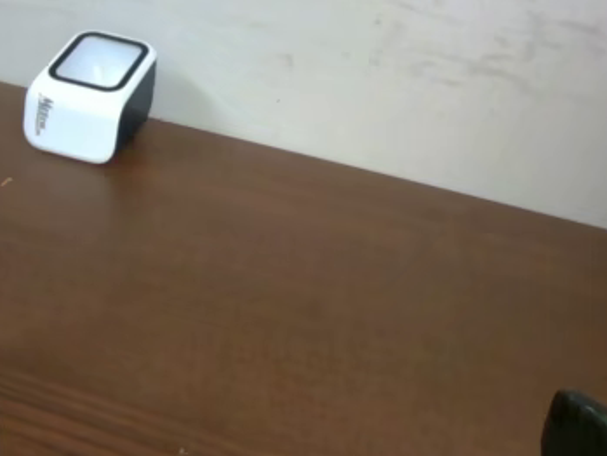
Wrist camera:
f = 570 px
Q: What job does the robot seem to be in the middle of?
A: No task is clearly under way, though it may be about to approach the device sitting by the wall.
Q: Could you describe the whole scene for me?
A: A brown, wood-like surface fills most of the view, with a pale, slightly marked wall behind it. A small white and black device with a framed window on top sits at the upper left, against the wall. Part of a dark object pokes in at the lower right corner.
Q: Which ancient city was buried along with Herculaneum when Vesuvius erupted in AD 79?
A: Pompeii
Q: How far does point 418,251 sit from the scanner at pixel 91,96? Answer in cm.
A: 32.4 cm
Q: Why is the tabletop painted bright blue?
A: It isn't blue; it's brown.
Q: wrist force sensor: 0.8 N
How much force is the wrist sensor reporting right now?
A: The wrist sensor is reporting 0.8 N.
